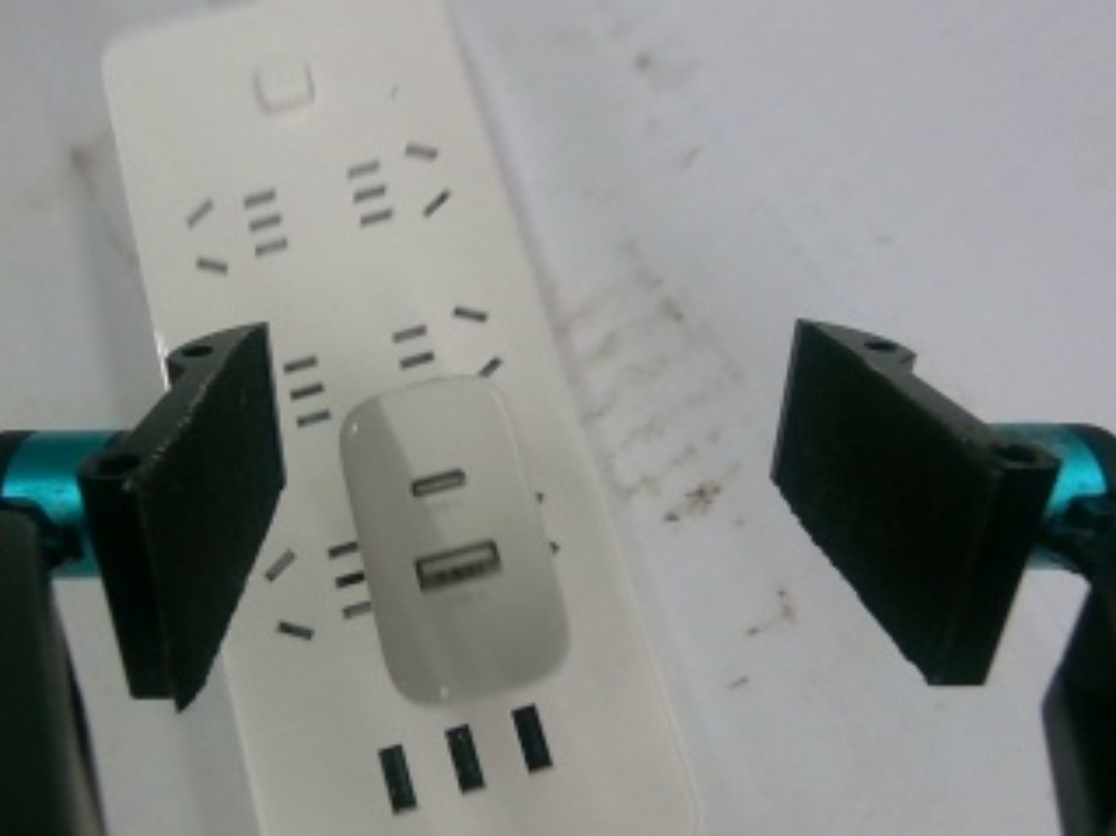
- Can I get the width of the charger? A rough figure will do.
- 0.04 metres
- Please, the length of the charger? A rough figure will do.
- 0.07 metres
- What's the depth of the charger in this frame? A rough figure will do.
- 0.16 metres
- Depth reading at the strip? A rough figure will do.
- 0.18 metres
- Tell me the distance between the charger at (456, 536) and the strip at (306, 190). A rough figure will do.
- 0.09 metres
